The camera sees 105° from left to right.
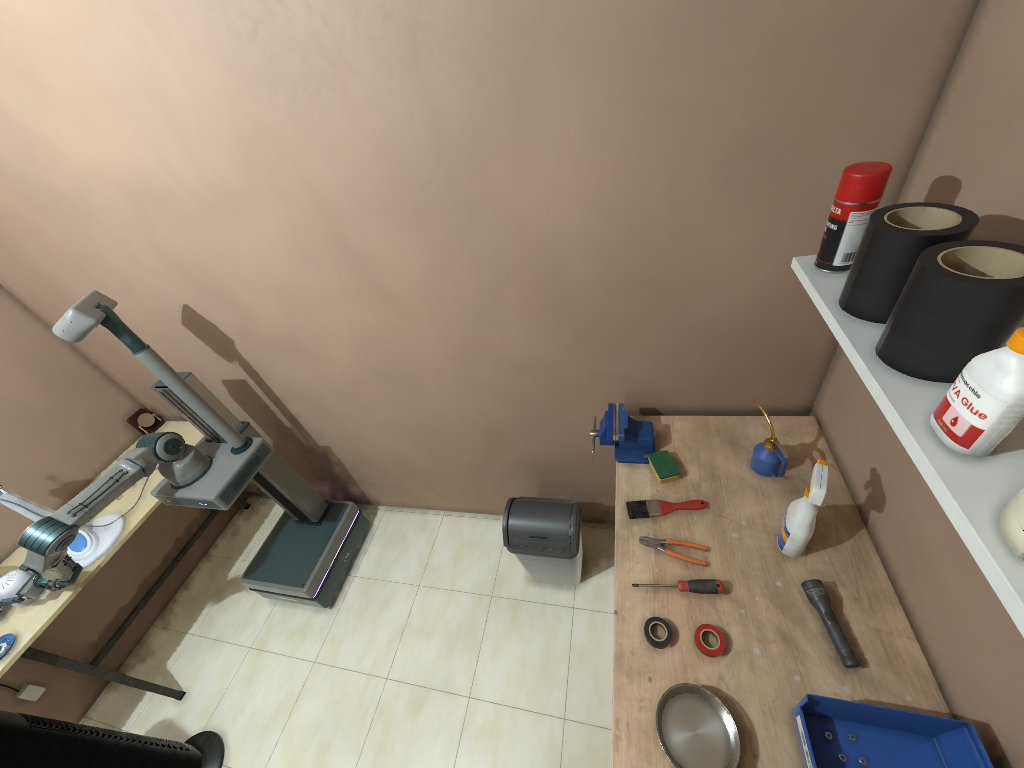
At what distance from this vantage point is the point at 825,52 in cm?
73.3

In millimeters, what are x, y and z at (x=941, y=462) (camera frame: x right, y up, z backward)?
(491, -90, -451)

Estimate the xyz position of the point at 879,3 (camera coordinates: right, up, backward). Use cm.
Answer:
(63.3, 65.6, -68.0)

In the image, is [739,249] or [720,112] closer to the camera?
[720,112]

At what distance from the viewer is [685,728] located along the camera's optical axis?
2.617 ft

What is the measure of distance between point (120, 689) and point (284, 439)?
144.8 centimetres

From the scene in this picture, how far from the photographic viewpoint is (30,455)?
177.5 cm

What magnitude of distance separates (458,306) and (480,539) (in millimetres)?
1406

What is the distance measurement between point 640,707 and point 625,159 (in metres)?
1.22

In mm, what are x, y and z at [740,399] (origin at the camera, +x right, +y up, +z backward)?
(771, -52, -1331)

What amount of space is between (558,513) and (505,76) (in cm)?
145.6

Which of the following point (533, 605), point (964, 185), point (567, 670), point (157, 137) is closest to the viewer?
point (964, 185)

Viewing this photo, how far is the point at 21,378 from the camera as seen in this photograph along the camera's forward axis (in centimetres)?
175.4

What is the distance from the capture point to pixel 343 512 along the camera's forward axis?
2186mm

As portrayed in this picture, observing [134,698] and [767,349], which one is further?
[134,698]

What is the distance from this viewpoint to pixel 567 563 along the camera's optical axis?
66.25 inches

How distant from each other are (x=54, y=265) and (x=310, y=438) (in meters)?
1.18

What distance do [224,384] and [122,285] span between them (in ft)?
1.77

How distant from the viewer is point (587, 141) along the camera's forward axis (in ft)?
2.97

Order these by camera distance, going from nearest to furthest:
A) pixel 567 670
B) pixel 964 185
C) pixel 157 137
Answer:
pixel 964 185 < pixel 157 137 < pixel 567 670

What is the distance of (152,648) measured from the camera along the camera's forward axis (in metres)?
2.11

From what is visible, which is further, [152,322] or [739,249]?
[152,322]

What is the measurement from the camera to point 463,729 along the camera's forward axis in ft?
5.18
